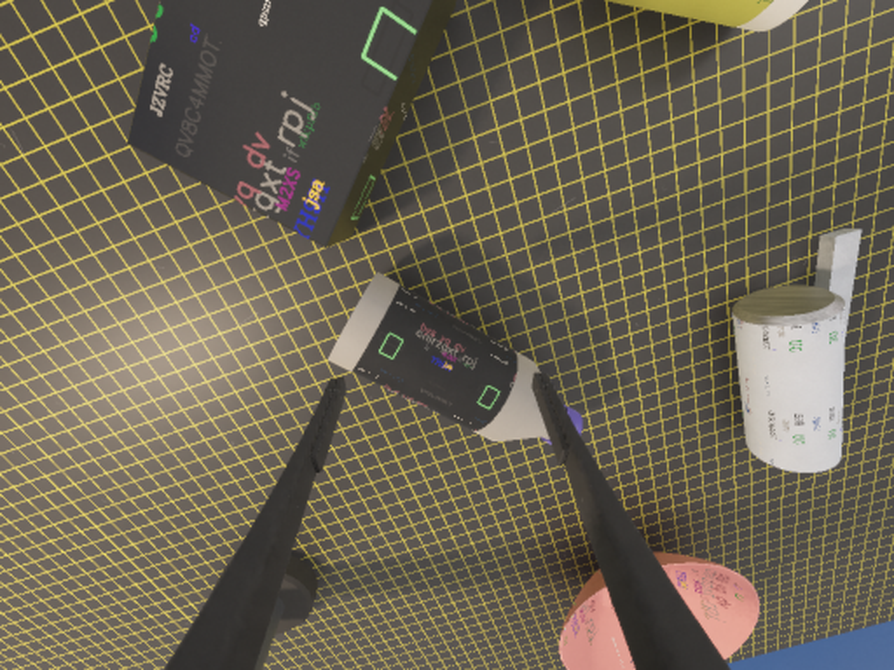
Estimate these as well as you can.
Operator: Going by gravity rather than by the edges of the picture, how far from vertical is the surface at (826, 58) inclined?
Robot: Approx. 90°
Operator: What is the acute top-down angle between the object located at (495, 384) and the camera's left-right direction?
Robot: Approx. 32°
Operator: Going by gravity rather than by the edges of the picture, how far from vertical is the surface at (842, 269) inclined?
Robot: Approx. 90°
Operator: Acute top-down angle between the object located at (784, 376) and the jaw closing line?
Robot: Approx. 68°
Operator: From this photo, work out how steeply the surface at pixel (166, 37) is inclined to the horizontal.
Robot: Approx. 0°
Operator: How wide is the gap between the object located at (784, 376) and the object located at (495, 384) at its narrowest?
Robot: Approx. 123 millimetres
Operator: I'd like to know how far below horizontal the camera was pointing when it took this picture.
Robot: Approx. 69°
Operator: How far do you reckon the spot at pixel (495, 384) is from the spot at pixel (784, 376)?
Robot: Approx. 197 millimetres
